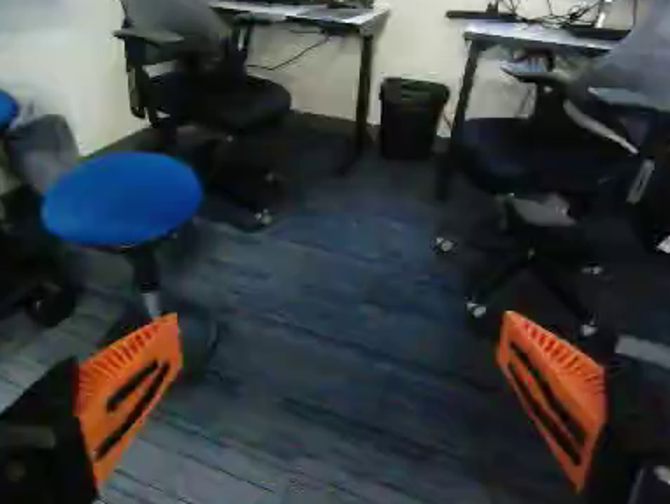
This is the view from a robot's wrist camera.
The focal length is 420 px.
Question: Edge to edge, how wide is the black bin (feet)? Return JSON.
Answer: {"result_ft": 1.1}

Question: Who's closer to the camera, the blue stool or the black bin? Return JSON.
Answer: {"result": "blue stool"}

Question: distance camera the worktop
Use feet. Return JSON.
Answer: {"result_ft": 6.5}

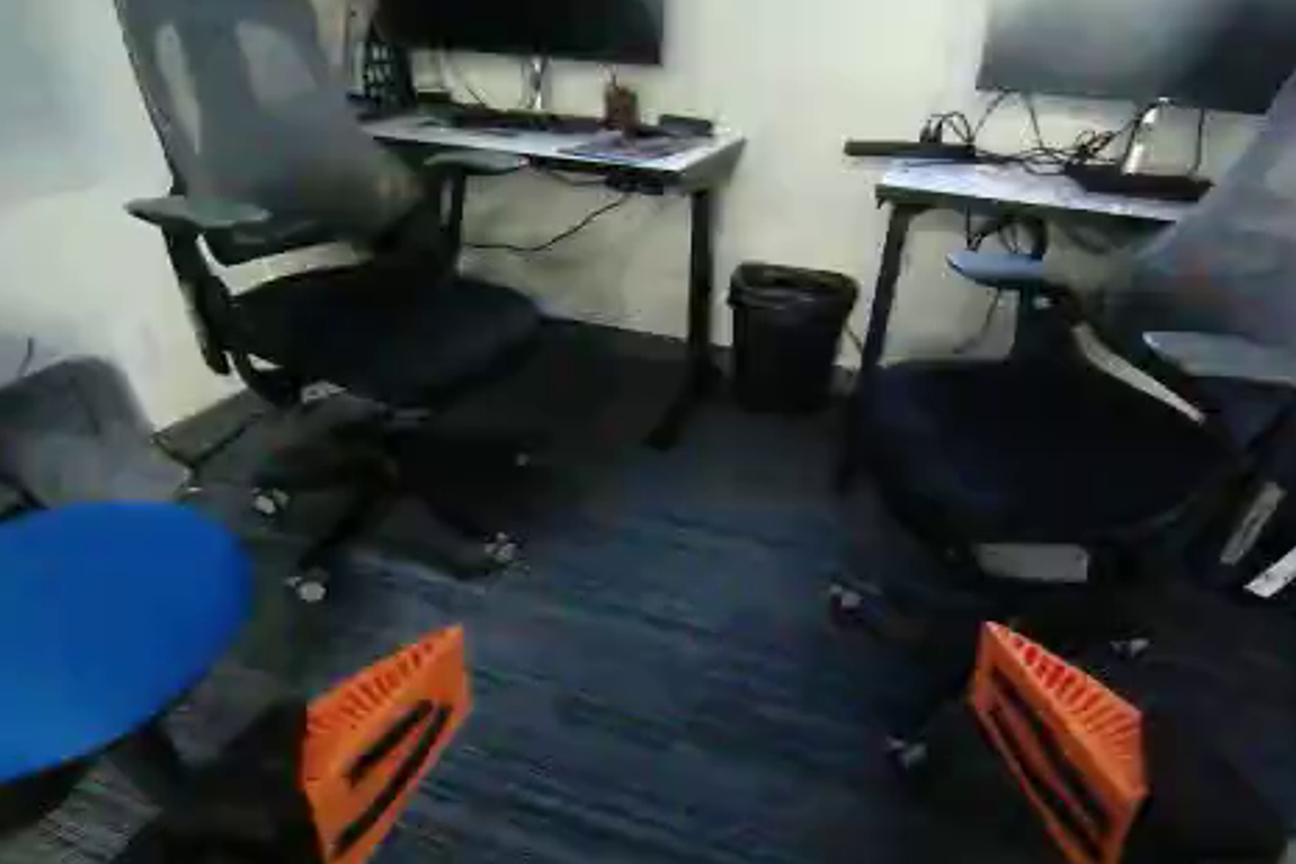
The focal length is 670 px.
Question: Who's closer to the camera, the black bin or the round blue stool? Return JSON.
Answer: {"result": "round blue stool"}

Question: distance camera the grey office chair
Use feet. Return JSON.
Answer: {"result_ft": 4.0}

